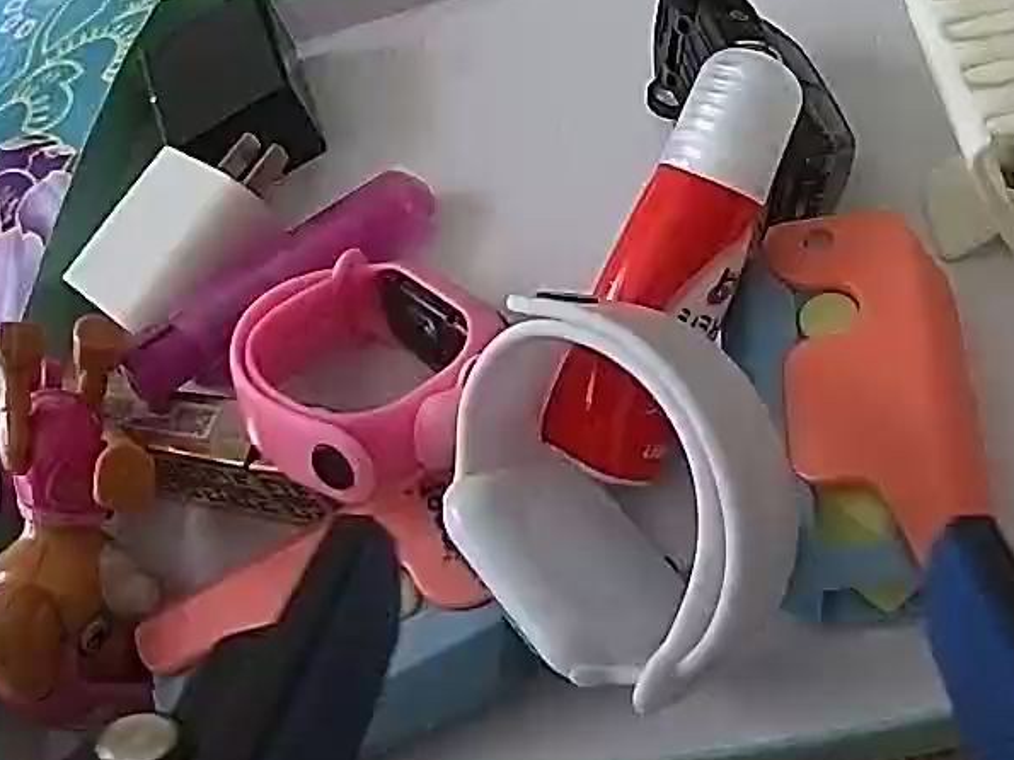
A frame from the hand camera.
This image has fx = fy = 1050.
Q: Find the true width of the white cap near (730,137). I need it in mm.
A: ~18 mm
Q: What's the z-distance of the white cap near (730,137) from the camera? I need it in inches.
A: ~6.8 in
